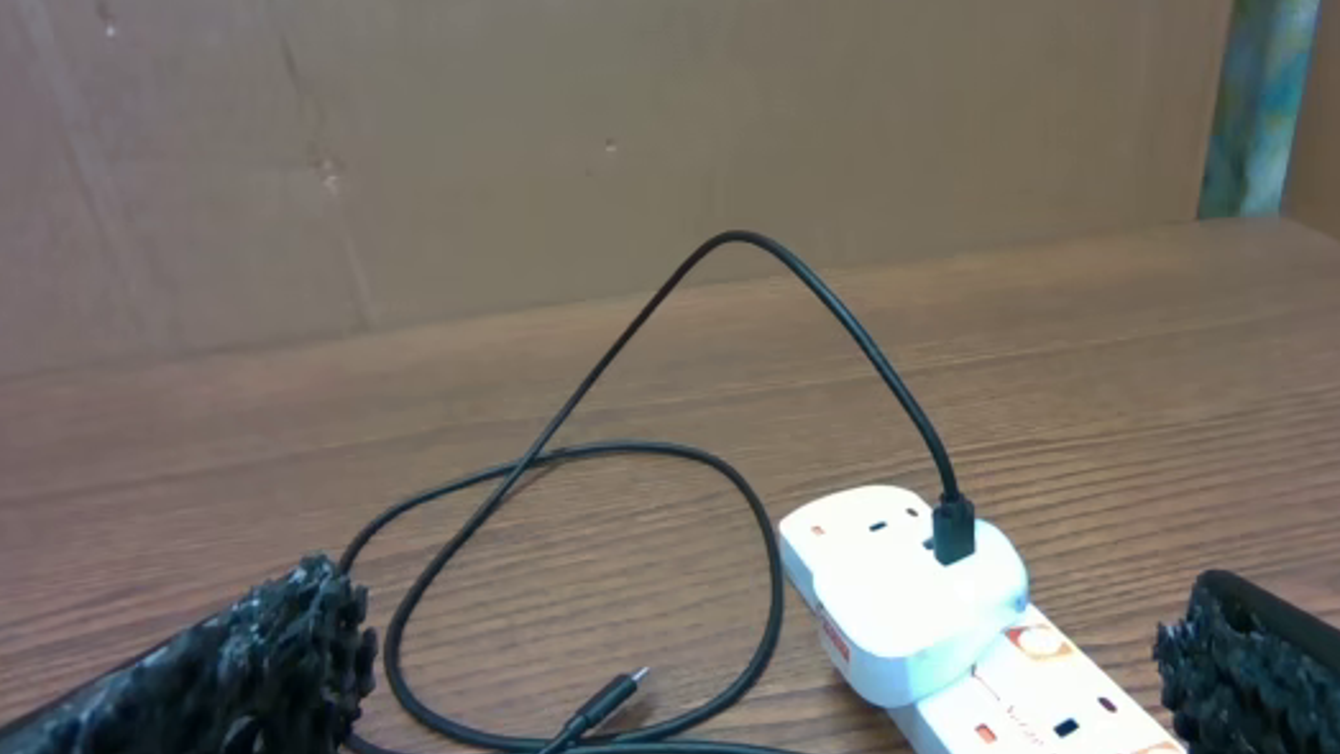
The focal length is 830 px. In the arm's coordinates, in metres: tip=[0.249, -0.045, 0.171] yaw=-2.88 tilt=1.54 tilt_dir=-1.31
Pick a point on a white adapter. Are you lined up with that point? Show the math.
White adapter: pixel (911, 614)
Spot straight below the gripper: below the image
Gap right in the image ≈ 0.032 m
Gap up in the image ≈ 0.123 m
Image right, in the arm's axes = (cos(yaw), sin(yaw)) = (cos(-2.88), sin(-2.88)) = (-0.966, -0.259)
Image up, in the arm's axes = (-sin(yaw), cos(yaw)) = (0.259, -0.966)
Move = gap right · image right + gap up · image up = 0.032 · (-0.966, -0.259) + 0.123 · (0.259, -0.966) = (0.001, -0.127) m
New position = tip + move = (0.249, -0.045) + (0.001, -0.127) = (0.250, -0.172) m
Distance to move = √(0.001² + (-0.127)²) = 0.127 m
Lined up (within 0.02 m)? 0.127 ≥ 0.02, so no
